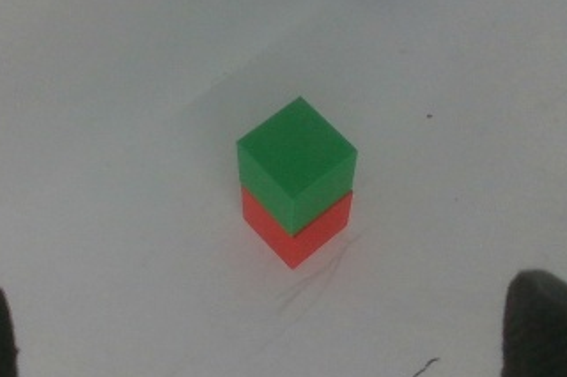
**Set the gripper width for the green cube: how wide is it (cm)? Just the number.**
6.4

